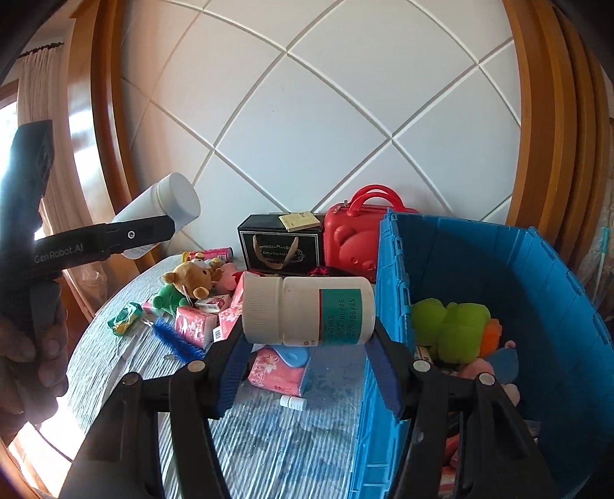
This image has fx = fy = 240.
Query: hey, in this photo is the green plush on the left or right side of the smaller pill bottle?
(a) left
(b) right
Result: (b) right
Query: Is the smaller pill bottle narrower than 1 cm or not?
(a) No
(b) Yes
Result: (a) No
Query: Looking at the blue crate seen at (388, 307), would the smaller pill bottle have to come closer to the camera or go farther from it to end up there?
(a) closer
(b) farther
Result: (b) farther
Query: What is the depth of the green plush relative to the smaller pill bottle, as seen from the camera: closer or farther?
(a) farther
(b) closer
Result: (a) farther
